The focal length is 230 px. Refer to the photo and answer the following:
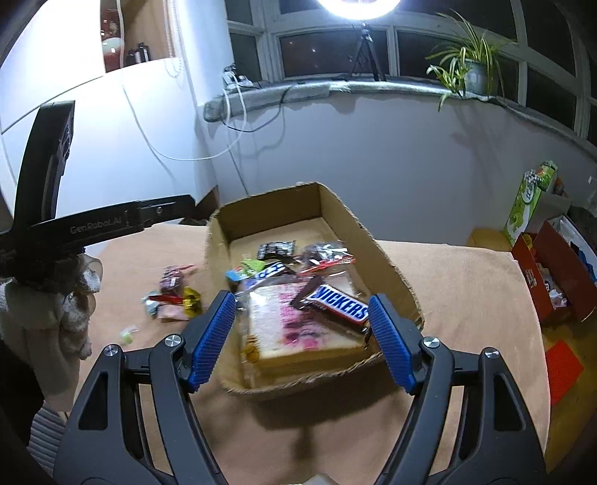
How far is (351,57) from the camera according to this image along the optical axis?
1005 millimetres

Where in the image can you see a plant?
[470,67]

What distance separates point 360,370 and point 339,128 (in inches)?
23.39

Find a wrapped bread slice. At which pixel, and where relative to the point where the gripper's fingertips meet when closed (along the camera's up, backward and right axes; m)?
(298, 335), offset (-0.050, -0.056, -0.002)

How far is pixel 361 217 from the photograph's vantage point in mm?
759

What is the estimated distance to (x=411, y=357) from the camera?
0.067m

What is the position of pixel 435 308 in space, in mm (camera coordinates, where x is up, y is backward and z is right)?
(-84, -221, 155)

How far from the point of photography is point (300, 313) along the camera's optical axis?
19.7 cm

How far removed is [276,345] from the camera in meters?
0.180

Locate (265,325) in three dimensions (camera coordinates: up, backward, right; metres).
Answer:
(-0.079, -0.190, -0.030)

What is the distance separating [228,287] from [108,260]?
1.113ft

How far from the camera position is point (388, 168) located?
62.5cm

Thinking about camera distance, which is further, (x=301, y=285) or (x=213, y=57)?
(x=213, y=57)

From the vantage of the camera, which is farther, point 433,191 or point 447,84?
point 433,191

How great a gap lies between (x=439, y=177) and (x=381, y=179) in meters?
0.184

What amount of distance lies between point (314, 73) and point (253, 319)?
141.1cm

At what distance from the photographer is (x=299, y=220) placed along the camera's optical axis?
1.206 ft

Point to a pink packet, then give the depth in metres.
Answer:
(172,280), 0.264 metres

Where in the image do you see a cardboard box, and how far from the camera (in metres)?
(374,248), 0.227 metres

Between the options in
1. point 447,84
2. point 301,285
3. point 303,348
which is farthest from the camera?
point 447,84

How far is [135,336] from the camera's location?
0.230m
